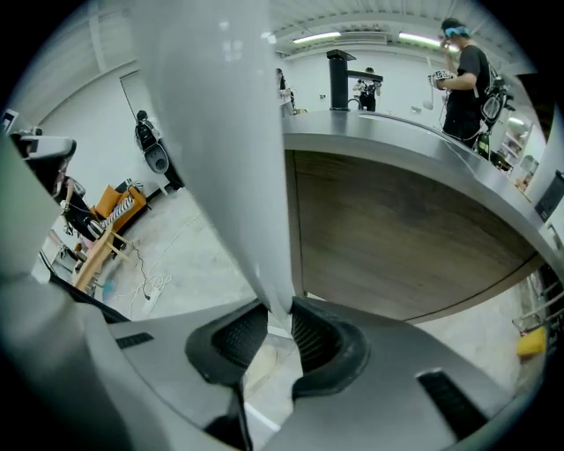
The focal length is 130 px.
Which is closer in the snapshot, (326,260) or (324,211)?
(324,211)

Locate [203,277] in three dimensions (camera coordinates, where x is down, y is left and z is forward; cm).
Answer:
(33.5, 57.2, 85.6)

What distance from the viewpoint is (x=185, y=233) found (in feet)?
3.894

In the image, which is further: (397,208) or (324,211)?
(324,211)

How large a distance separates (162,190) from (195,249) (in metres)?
1.855

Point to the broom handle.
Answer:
(220, 132)

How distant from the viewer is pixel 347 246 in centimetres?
18.3

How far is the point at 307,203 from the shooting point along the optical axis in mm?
175

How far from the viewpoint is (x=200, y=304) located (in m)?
0.726

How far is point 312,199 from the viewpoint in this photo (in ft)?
0.543

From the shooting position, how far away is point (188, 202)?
1597 millimetres

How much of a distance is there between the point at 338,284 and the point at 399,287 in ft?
0.398

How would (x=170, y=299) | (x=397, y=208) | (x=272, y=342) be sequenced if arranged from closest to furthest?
(x=397, y=208) → (x=272, y=342) → (x=170, y=299)

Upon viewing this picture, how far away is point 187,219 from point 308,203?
1615 mm

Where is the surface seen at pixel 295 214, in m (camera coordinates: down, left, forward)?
(-0.025, -0.021, 0.202)

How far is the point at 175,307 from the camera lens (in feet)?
2.331

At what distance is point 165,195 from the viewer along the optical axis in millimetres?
1969

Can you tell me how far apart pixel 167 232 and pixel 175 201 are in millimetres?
723
